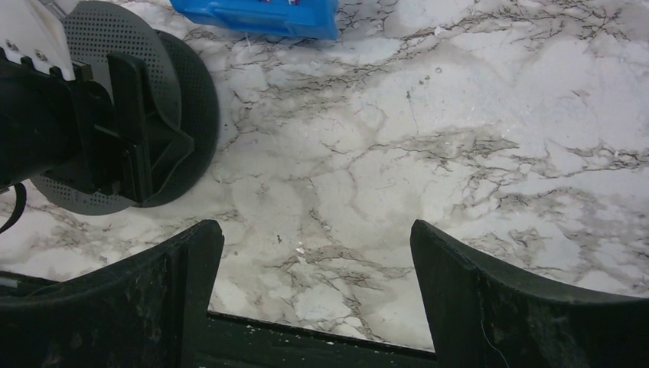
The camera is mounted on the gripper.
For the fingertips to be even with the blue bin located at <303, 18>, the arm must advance 21 cm.
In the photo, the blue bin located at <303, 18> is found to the left of the gripper.
